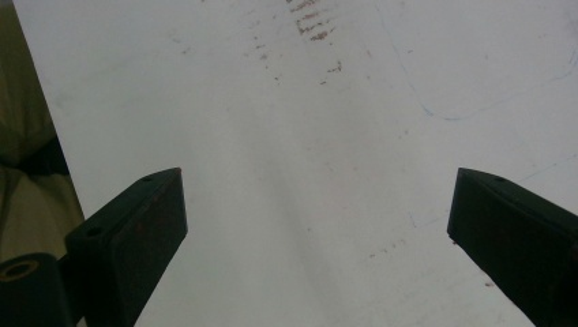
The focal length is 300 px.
Distance from camera: which is greater, the spot at pixel 363,97 or the spot at pixel 63,285? -> That's the spot at pixel 363,97.
the camera and the spot at pixel 40,49 more than 4 inches apart? -> Yes
Which is the closer of the two, the spot at pixel 143,275 or the spot at pixel 209,312? -> The nearer one is the spot at pixel 143,275.
dist the spot at pixel 63,285 to the spot at pixel 55,78 (inches)? -> About 10.3 inches, straight-line.
The spot at pixel 363,97 to the spot at pixel 256,79, how far (inches)? -> Around 3.8 inches, point to point.
